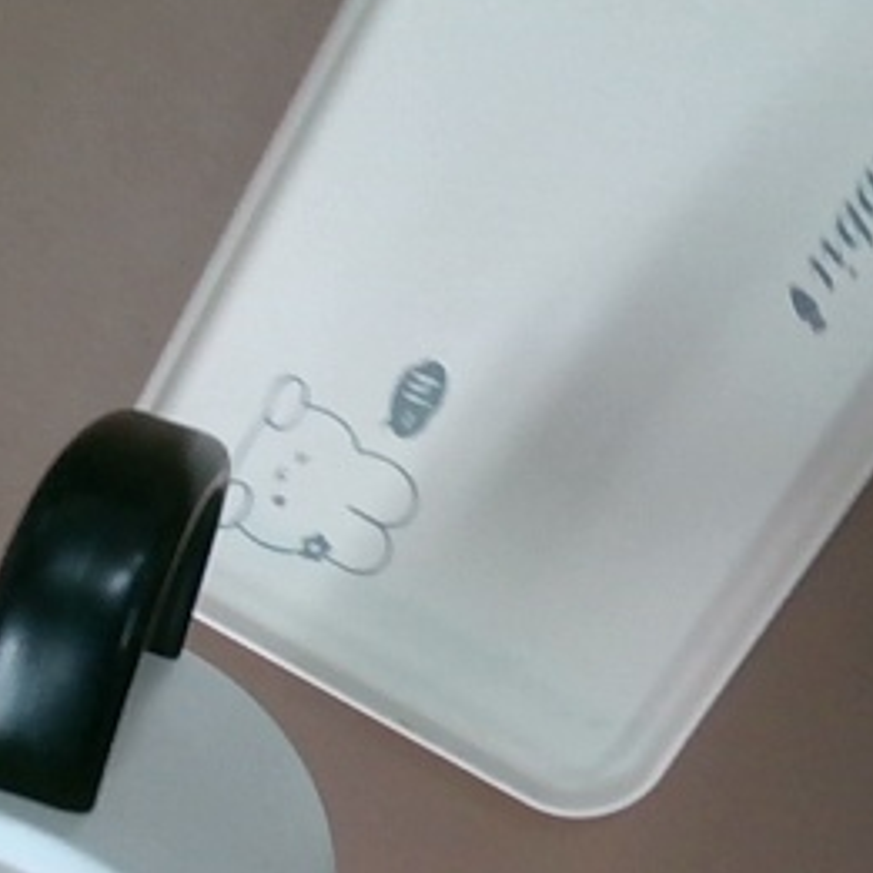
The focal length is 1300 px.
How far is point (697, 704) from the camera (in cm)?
45.8
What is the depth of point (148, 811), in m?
0.129
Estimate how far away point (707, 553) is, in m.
0.445
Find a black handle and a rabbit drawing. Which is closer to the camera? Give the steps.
Black handle: pixel (95, 607), depth ~ 12.1 cm
Rabbit drawing: pixel (319, 490), depth ~ 44.9 cm
Comparison: 12.1 < 44.9
Closer: black handle
